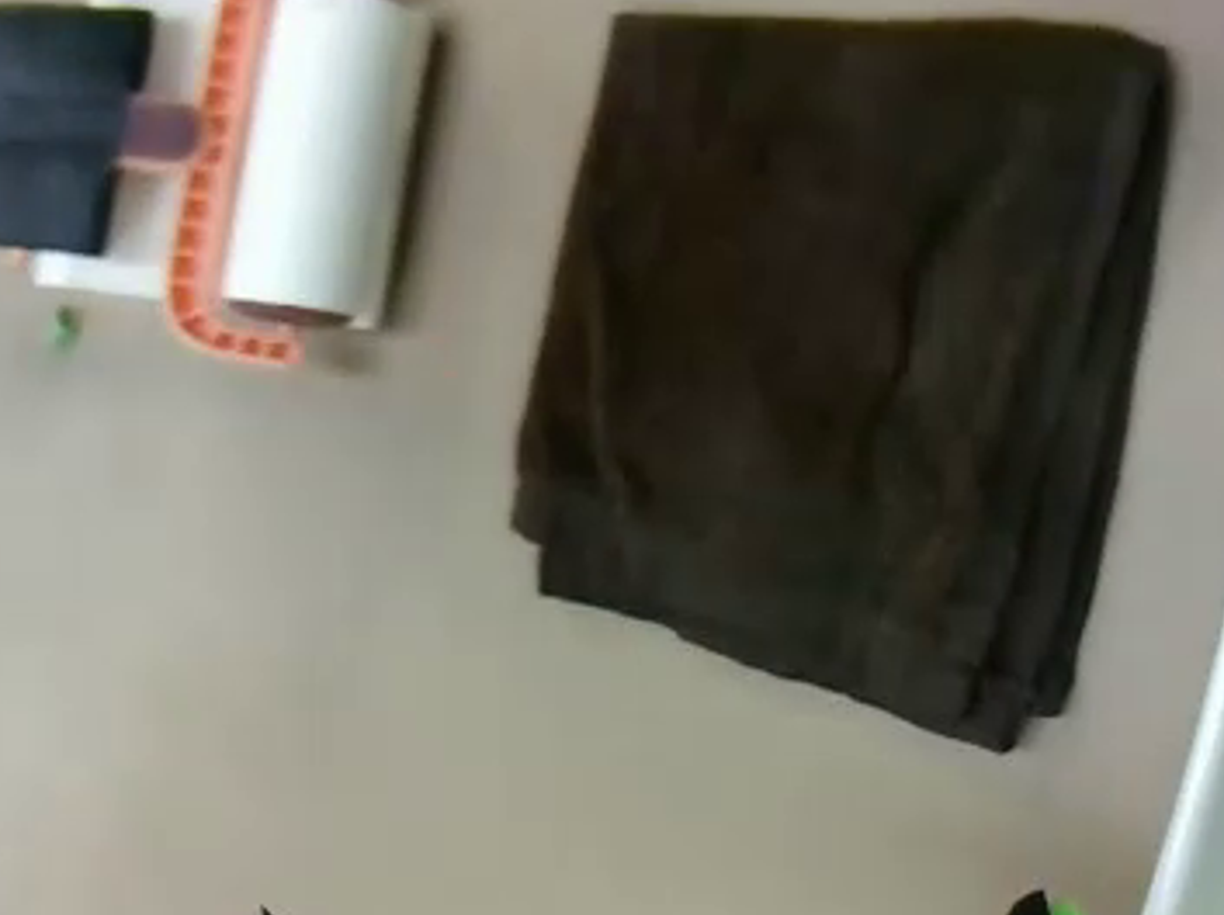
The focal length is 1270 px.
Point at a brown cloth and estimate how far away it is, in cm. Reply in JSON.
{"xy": [823, 438], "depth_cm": 30.1}
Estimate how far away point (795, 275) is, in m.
0.31
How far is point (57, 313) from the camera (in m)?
0.55
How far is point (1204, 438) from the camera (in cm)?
25.2
